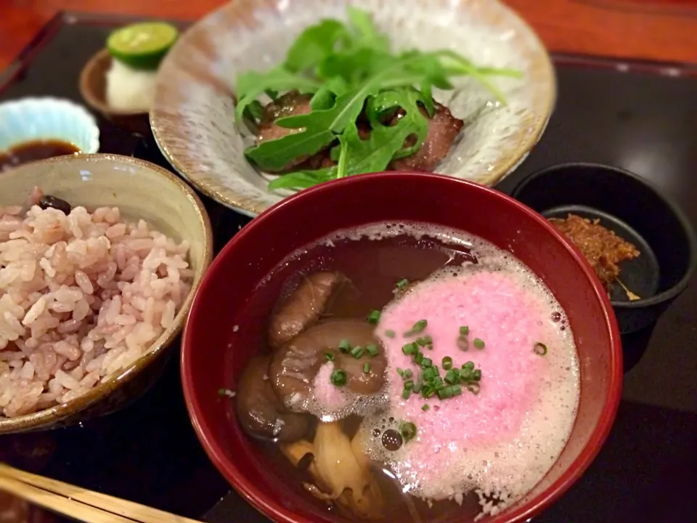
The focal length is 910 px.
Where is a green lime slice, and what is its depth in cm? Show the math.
Location: (141, 43)
Edges: (109, 50), (176, 36)
Apparent size = sqrt((176 - 109)**2 + (50 - 36)**2) = 68 px
True size ~ 3.2 cm
Distance from the camera = focal length * true size / apparent size = 910 * 3.2 / 68 = 42.8 cm
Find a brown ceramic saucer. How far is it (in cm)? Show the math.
Location: (98, 96)
Edges: (85, 65), (144, 136)
Apparent size = sqrt((144 - 85)**2 + (136 - 65)**2) = 92 px
True size ~ 4.3 cm
Distance from the camera = focal length * true size / apparent size = 910 * 4.3 / 92 = 42.5 cm
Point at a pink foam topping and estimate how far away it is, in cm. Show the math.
Location: (496, 360)
Edges: (436, 469), (496, 273)
Apparent size = sqrt((496 - 436)**2 + (469 - 273)**2) = 205 px
True size ~ 6.5 cm
Distance from the camera = focal length * true size / apparent size = 910 * 6.5 / 205 = 28.9 cm
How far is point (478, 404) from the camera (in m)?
0.279
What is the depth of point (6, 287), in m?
0.302
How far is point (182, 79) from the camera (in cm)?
37.9
